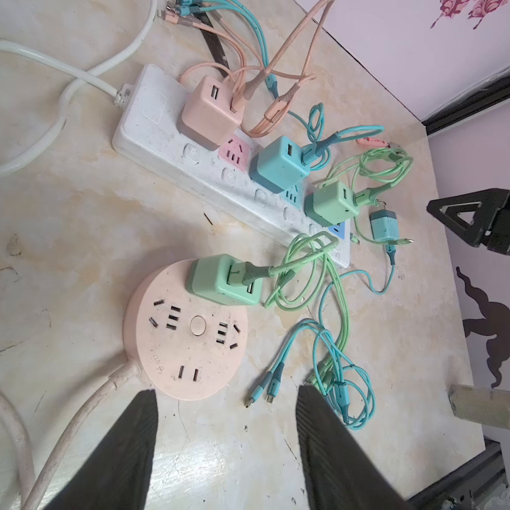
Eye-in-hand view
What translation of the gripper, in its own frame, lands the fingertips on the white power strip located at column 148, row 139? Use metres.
Left by 0.061 m, up by 0.055 m, forward by 0.180 m
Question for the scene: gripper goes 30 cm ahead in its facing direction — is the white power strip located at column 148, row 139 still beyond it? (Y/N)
N
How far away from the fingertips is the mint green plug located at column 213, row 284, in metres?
Roughly 0.101 m
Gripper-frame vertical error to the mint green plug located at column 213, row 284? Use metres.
Down by 0.021 m
